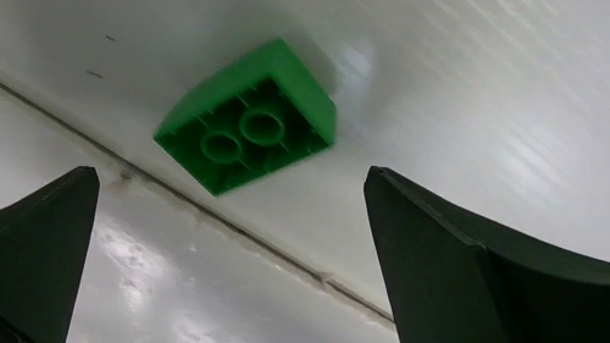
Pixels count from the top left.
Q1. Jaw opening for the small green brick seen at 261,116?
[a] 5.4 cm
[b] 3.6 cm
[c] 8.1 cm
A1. b

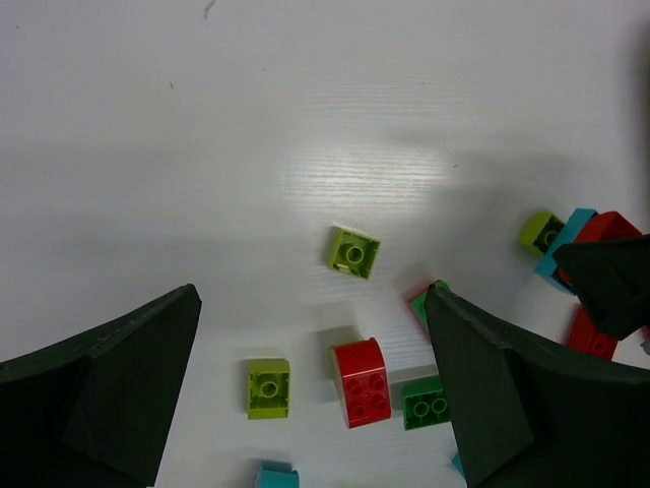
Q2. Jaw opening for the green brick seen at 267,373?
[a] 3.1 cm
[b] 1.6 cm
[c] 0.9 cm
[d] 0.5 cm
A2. a

